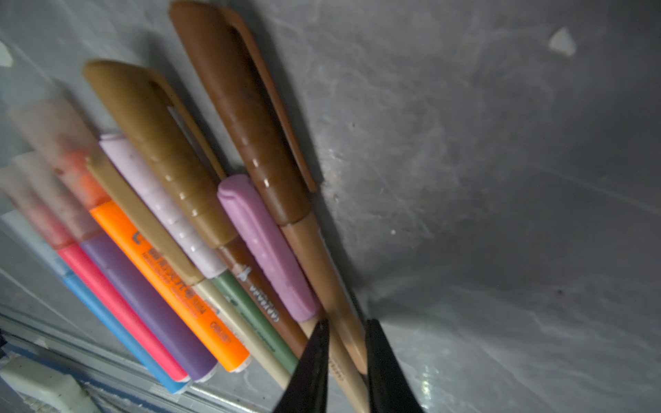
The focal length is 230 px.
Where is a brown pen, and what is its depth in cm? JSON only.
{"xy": [212, 30], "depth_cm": 5.6}
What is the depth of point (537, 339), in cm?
8.8
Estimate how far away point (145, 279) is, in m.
0.109
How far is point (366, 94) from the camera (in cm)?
6.3
